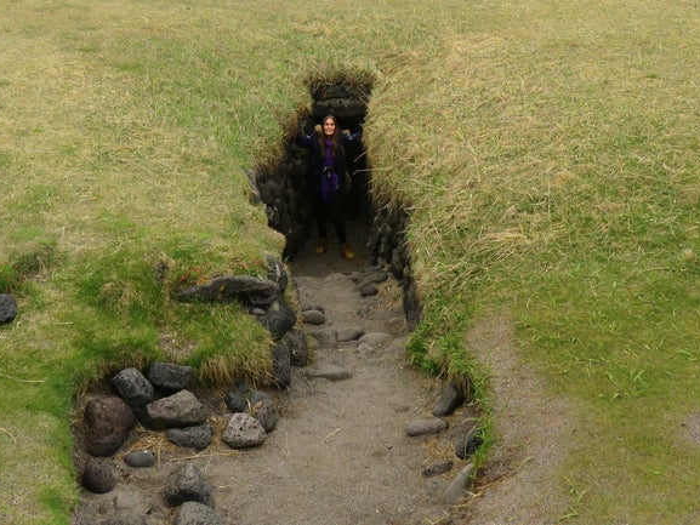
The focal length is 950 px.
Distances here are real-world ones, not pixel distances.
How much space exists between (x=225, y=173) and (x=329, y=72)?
19.6 ft

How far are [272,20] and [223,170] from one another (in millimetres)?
9359

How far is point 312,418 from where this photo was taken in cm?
1264

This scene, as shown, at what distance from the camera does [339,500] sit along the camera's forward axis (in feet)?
35.7

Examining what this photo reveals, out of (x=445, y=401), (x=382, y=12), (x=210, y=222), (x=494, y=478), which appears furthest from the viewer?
(x=382, y=12)

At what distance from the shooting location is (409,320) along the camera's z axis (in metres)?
15.2

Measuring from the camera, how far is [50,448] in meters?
10.3

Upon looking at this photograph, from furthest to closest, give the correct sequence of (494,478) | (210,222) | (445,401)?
(210,222), (445,401), (494,478)

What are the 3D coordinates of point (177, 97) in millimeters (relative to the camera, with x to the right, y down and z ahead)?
(-3575, -3426, 19755)

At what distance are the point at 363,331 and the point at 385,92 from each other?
7325mm

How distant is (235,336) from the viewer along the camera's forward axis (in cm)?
1269

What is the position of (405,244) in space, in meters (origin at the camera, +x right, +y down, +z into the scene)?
(0.97, -0.32, 16.41)

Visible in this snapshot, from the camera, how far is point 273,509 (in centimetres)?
1070

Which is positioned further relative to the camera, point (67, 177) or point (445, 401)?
point (67, 177)

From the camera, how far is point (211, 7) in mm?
26276

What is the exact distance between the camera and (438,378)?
12.8m

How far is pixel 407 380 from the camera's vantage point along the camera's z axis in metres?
13.3

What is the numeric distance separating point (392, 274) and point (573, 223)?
4106 mm

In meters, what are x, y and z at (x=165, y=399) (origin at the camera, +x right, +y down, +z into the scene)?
(-2.30, 1.71, 11.88)

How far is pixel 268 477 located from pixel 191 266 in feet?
11.1

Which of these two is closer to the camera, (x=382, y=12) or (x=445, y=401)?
(x=445, y=401)

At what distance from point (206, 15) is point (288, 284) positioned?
518 inches

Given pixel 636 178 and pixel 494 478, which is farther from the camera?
pixel 636 178
